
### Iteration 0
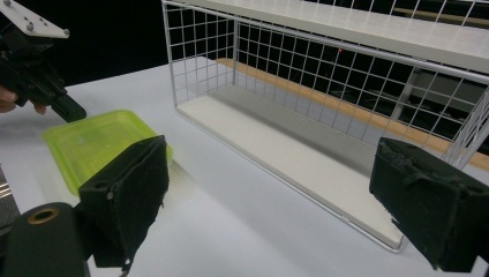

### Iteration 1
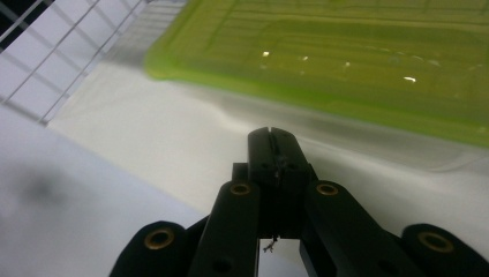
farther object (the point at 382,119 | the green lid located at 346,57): the green lid located at 346,57
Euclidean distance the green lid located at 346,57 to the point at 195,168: 11.0 centimeters
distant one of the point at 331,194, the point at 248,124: the point at 248,124
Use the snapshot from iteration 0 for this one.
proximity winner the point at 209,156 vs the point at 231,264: the point at 231,264
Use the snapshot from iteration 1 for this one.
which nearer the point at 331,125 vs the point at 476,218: the point at 476,218
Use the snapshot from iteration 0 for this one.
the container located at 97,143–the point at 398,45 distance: 36.0 centimeters
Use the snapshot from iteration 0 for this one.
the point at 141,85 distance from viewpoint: 55.5 centimeters
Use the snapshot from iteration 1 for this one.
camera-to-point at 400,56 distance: 13.7 centimeters
